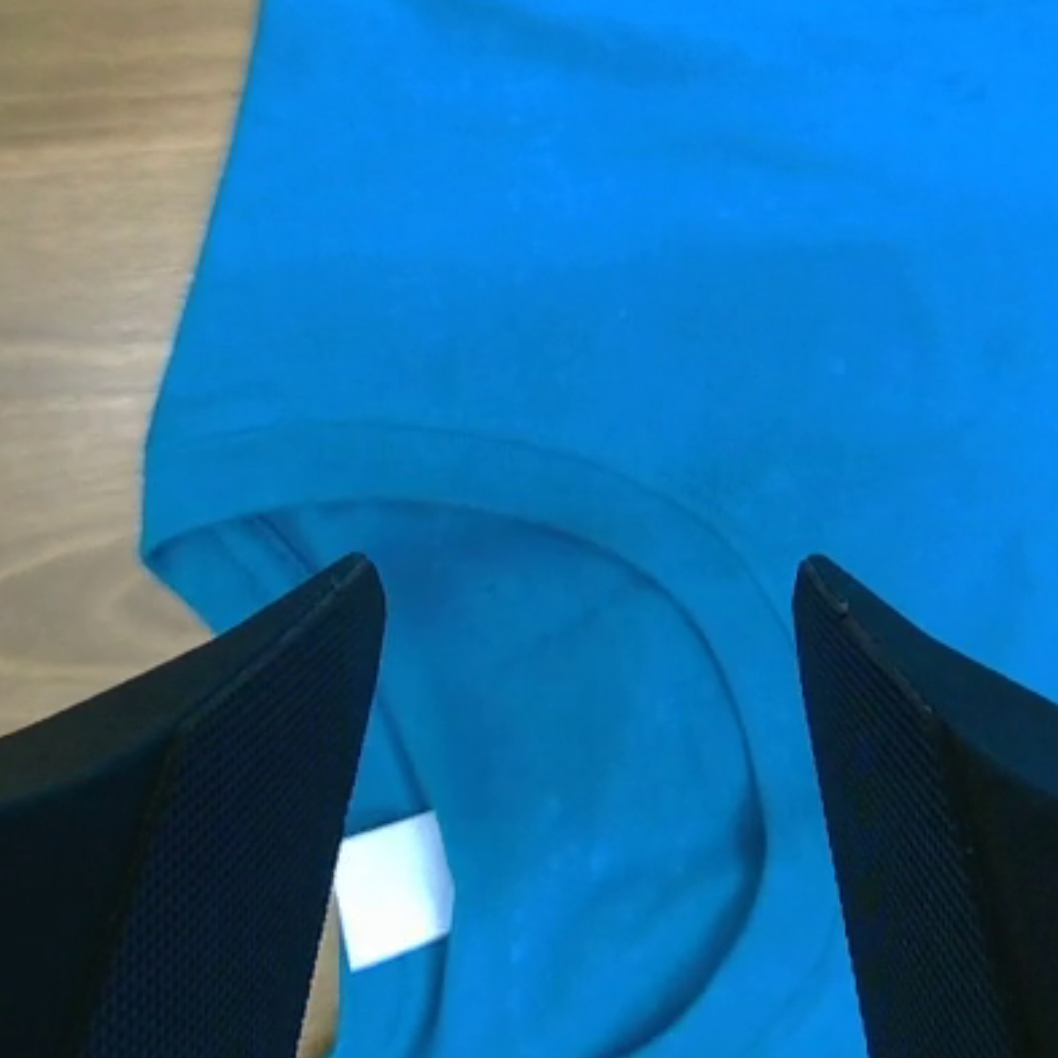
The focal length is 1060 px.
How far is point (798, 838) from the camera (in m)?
0.227
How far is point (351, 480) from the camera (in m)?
0.208
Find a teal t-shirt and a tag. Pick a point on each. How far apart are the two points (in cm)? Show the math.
Teal t-shirt: pixel (946, 192), depth: about 21.8 cm
Tag: pixel (394, 892), depth: about 21.7 cm
Gap across the image: about 18.4 cm
Depth gap = 21.8 - 21.7 = 0.1 cm
Total distance = sqrt(gap across the image^2 + depth gap^2) = sqrt(18.4^2 + 0.1^2) = 18.4 cm
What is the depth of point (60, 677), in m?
0.212
